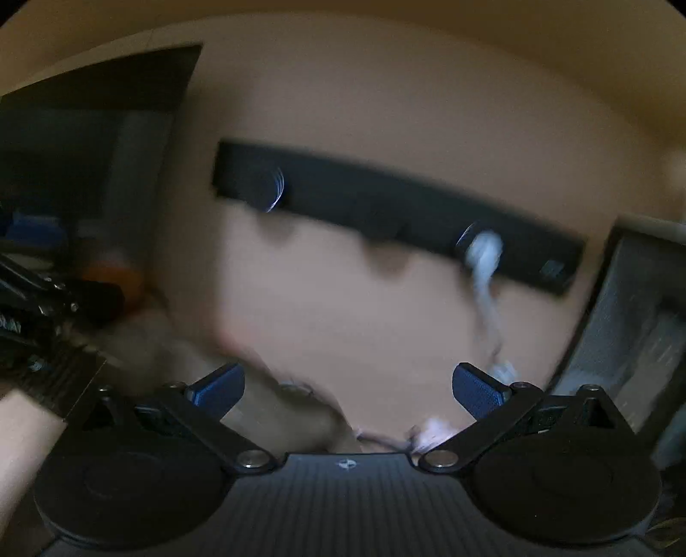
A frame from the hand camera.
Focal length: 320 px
Prompt: Could you estimate how far point (x=234, y=239) is from the camera? Answer in metres. A rough figure will do.
Response: 0.41 meters

Prompt: Please report the distance between the lens and point (x=386, y=317). Answer in metres. A rough figure will do.
Response: 0.40 meters

Prompt: how far away is point (x=174, y=217) from the camera in this shot
Answer in metres. A rough figure will do.
Response: 0.42 meters

Prompt: Compute the norm of the vector from point (x=345, y=298) to point (x=437, y=296). Answer in metres. A rough figure will do.
Response: 0.12 meters

Prompt: Compute the depth of point (x=530, y=215) in camera coordinates. Answer in metres. A rough figure will do.
Response: 0.32 meters

Prompt: Estimate depth: point (x=437, y=296). Answer in metres. A rough figure will do.
Response: 0.38 meters

Prompt: How far off is point (x=347, y=321) from whoever took this picture? Answer in metres. A rough figure will do.
Response: 0.41 meters

